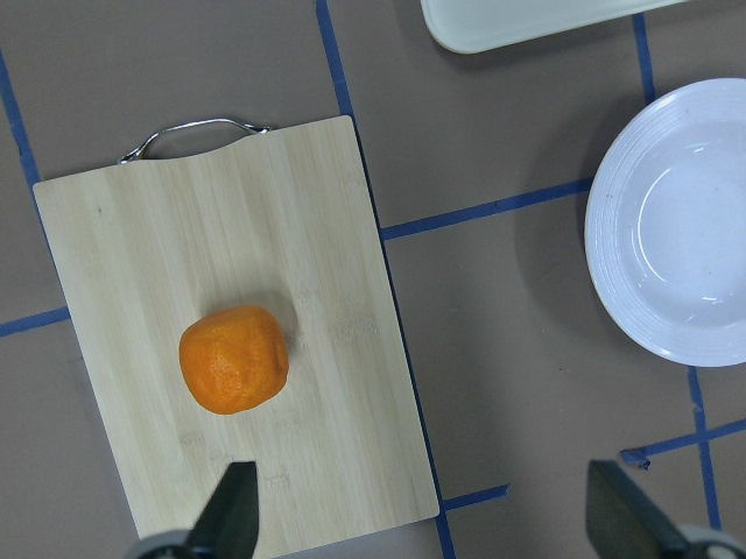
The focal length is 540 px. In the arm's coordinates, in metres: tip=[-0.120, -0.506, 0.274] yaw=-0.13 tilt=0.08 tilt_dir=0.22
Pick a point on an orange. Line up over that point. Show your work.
Orange: pixel (231, 349)
Where the gripper would land: (368, 325)
Offset right in the picture ≈ -0.095 m
Offset up in the picture ≈ -0.002 m
Picture right, in the arm's axes = (cos(yaw), sin(yaw)) = (cos(-0.13), sin(-0.13)) = (0.992, -0.130)
Picture up, in the arm's axes = (-sin(yaw), cos(yaw)) = (0.130, 0.992)
Move = offset right · picture right + offset up · picture up = -0.095 · (0.992, -0.130) + (-0.002) · (0.130, 0.992) = (-0.095, 0.010) m
Goal = tip + move = (-0.120, -0.506) + (-0.095, 0.010) = (-0.215, -0.496) m
Distance to move = √((-0.095)² + 0.010²) = 0.096 m
Lined up to begin with (within 0.02 m)? 0.096 ≥ 0.02, so no
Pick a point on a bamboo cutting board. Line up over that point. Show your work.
Bamboo cutting board: pixel (260, 220)
Where the gripper would land: (368, 325)
Offset right in the picture ≈ -0.081 m
Offset up in the picture ≈ 0.084 m
Picture right, in the arm's axes = (cos(yaw), sin(yaw)) = (cos(-0.13), sin(-0.13)) = (0.992, -0.130)
Picture up, in the arm's axes = (-sin(yaw), cos(yaw)) = (0.130, 0.992)
Move = offset right · picture right + offset up · picture up = -0.081 · (0.992, -0.130) + 0.084 · (0.130, 0.992) = (-0.069, 0.094) m
Goal = tip + move = (-0.120, -0.506) + (-0.069, 0.094) = (-0.189, -0.412) m
Distance to move = √((-0.069)² + 0.094²) = 0.117 m
Lined up to begin with (within 0.02 m)? 0.117 ≥ 0.02, so no
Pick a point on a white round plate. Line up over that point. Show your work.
White round plate: pixel (667, 203)
Where the gripper would land: (368, 325)
Offset right in the picture ≈ 0.243 m
Offset up in the picture ≈ 0.091 m
Picture right, in the arm's axes = (cos(yaw), sin(yaw)) = (cos(-0.13), sin(-0.13)) = (0.992, -0.130)
Picture up, in the arm's axes = (-sin(yaw), cos(yaw)) = (0.130, 0.992)
Move = offset right · picture right + offset up · picture up = 0.243 · (0.992, -0.130) + 0.091 · (0.130, 0.992) = (0.253, 0.059) m
Goal = tip + move = (-0.120, -0.506) + (0.253, 0.059) = (0.133, -0.447) m
Distance to move = √(0.253² + 0.059²) = 0.260 m
Lined up to begin with (within 0.02 m)? 0.260 ≥ 0.02, so no
